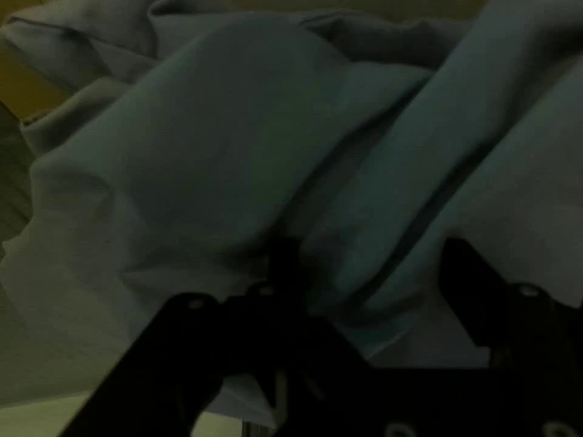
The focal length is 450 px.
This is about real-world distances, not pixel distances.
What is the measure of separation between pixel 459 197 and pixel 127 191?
0.110 m

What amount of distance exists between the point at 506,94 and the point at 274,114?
3.01 inches

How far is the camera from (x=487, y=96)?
14.6 cm

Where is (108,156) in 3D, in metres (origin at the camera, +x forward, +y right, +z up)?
(0.140, -0.058, 0.020)

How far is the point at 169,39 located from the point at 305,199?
7.5 centimetres

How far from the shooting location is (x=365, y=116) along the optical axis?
15.1cm

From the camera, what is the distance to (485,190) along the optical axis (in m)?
0.151

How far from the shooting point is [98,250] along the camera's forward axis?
164 mm

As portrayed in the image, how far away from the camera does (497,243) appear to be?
16.4 cm

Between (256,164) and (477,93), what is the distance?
76 millimetres

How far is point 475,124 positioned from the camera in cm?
14.8

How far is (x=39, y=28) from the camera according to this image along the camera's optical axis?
0.523 ft

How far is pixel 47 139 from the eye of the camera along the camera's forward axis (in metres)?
0.162

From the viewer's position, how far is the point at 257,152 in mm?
152

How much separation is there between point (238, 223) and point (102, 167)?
0.048 m

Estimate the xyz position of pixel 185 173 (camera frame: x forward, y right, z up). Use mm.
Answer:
(149, -35, 15)

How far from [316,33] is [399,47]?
0.110 feet

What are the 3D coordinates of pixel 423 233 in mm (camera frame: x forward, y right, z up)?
(159, 47, -6)
